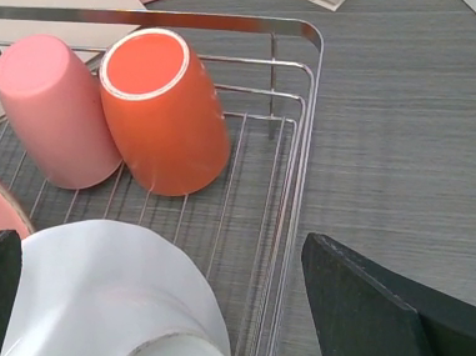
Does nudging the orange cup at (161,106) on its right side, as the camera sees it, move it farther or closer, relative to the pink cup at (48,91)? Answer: Closer.
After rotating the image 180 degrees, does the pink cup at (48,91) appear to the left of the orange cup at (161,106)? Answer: No.
